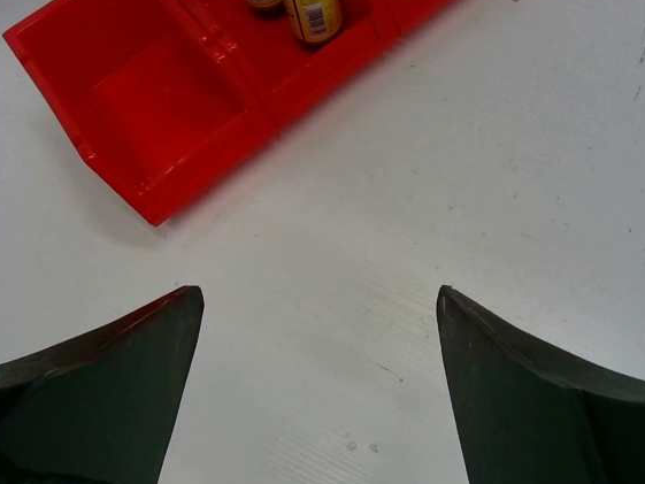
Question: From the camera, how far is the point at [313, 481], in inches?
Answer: Around 11.7 inches.

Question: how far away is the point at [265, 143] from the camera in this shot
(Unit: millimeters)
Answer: Roughly 377 millimeters from the viewpoint.

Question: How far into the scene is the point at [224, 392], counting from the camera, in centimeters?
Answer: That's 32.5 centimeters.

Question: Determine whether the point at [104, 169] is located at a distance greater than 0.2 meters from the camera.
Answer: Yes.

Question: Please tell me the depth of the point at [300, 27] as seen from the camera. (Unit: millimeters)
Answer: Roughly 363 millimeters from the viewpoint.

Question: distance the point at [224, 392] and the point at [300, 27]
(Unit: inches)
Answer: That's roughly 11.4 inches.

